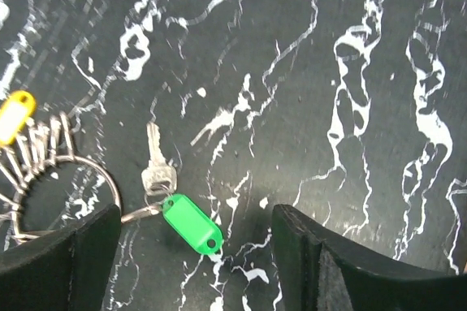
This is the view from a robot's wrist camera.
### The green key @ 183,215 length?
1.9 inches

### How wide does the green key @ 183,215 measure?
0.8 inches

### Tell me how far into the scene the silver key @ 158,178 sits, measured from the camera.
8.9 inches

